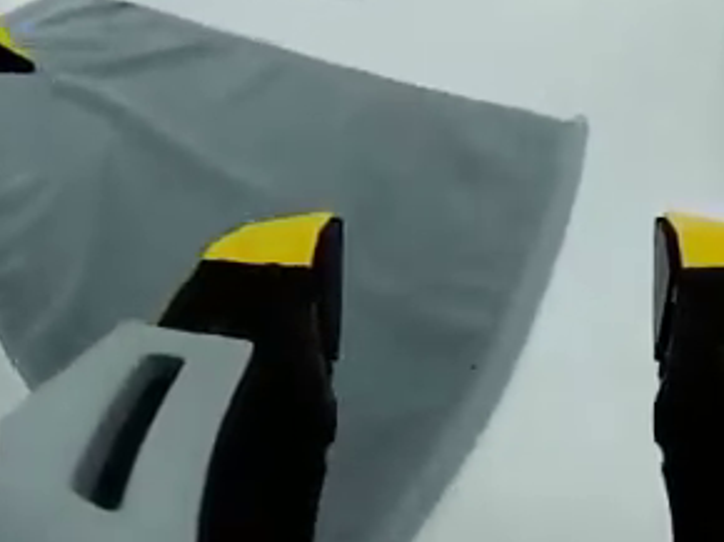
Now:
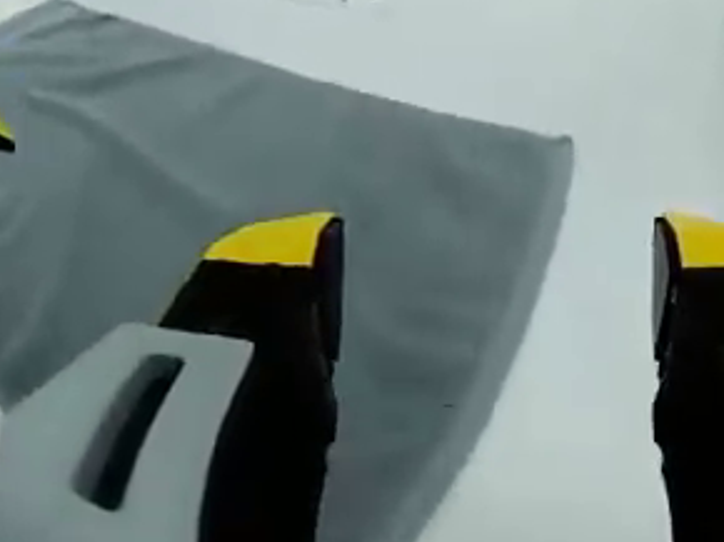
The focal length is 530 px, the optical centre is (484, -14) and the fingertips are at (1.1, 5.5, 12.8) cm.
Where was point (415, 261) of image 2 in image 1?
[433, 238]
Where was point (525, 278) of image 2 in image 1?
[539, 253]
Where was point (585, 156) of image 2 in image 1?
[595, 138]
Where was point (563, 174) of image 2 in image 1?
[576, 156]
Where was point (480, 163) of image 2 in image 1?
[497, 145]
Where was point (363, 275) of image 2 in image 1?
[380, 258]
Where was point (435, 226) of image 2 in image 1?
[452, 204]
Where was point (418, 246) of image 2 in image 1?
[435, 224]
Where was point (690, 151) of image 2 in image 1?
[694, 139]
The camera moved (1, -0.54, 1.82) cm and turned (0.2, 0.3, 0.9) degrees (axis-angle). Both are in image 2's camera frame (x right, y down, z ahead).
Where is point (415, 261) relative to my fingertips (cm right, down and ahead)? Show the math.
In image 1: (433, 238)
Lens distortion: too large to triangulate
Estimated depth ≈ 24.3 cm
Right of the camera ≈ -3.5 cm
Down from the camera ≈ 14.0 cm
Offset = (right, down, depth) - fingertips = (-3.5, 14.0, 24.3) - (1.1, 5.5, 12.8) = (-4.6, 8.5, 11.5) cm
Between the fingers? no
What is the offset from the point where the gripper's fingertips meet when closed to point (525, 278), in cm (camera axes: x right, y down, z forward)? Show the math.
In image 1: (539, 253)
Lens distortion: too large to triangulate
Estimated depth ≈ 23.3 cm
Right of the camera ≈ 2.0 cm
Down from the camera ≈ 14.5 cm
Offset = (right, down, depth) - fingertips = (2.0, 14.5, 23.3) - (1.1, 5.5, 12.8) = (0.9, 9.0, 10.5) cm
Between the fingers? no
